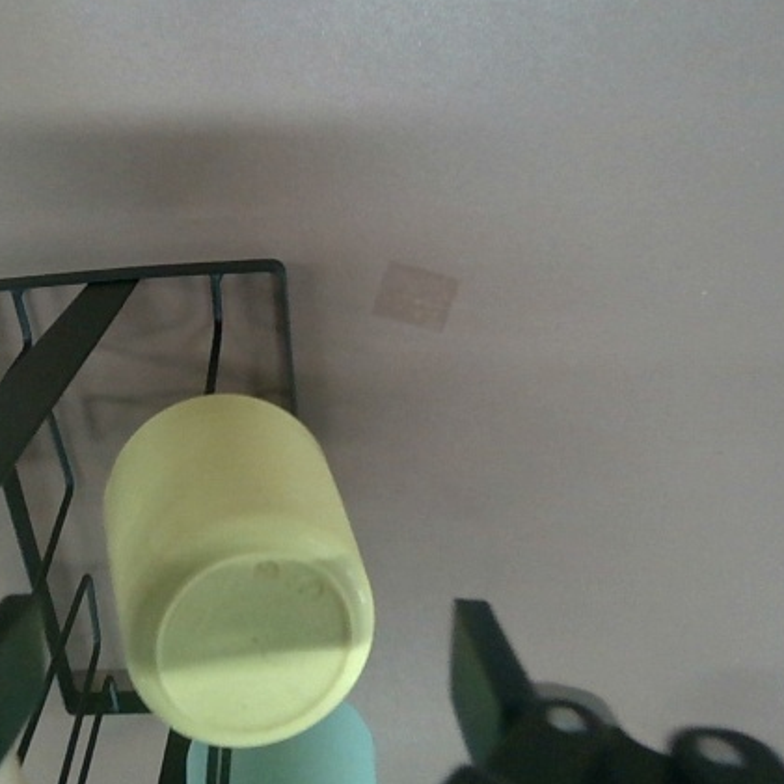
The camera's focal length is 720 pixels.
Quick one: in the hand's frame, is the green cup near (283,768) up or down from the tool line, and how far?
0.092 m down
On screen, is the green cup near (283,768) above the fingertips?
no
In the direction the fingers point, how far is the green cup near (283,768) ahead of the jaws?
around 0.073 m
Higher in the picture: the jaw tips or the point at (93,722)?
the jaw tips
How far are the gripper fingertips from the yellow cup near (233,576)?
around 0.013 m
